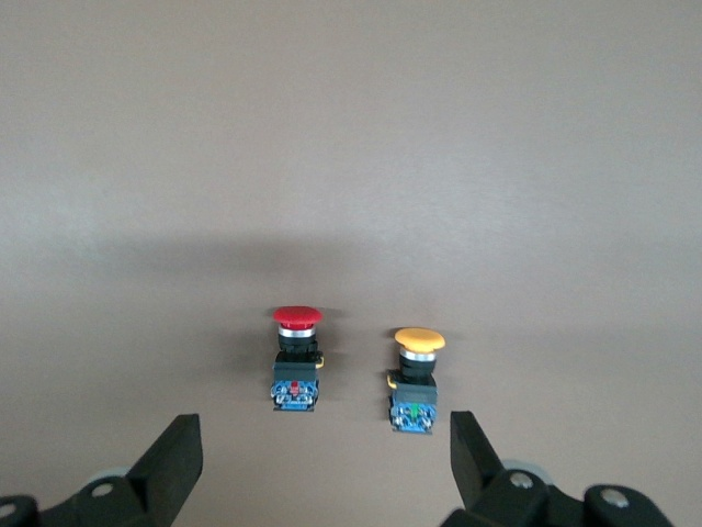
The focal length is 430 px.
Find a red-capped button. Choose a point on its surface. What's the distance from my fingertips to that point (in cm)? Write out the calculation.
Where the fingertips would meet: pixel (325, 419), depth ≈ 16.4 cm
Red-capped button: pixel (293, 317), depth ≈ 31.2 cm
Forward = object depth - fingertip depth = 31.2 - 16.4 = 14.8 cm
Right of the fingertips ≈ -3.3 cm
Down from the fingertips ≈ -2.1 cm
Straight-line distance = sqrt(forward^2 + right^2 + down^2) = sqrt(14.8^2 + (-3.3)^2 + (-2.1)^2) = 15.3 cm
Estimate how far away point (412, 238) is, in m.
0.34
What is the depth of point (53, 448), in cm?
35.3
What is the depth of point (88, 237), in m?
0.34
